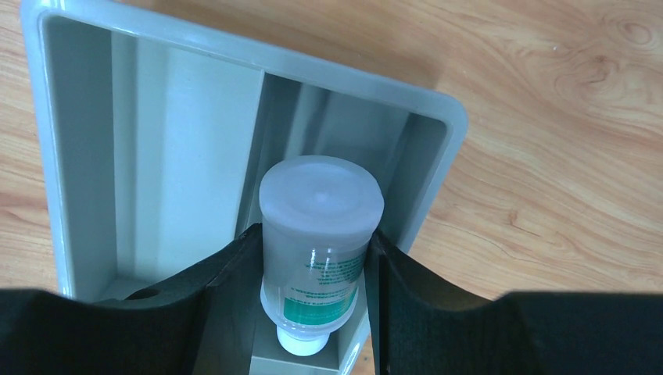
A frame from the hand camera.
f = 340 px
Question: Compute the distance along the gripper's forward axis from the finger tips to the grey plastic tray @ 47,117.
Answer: 0.008 metres

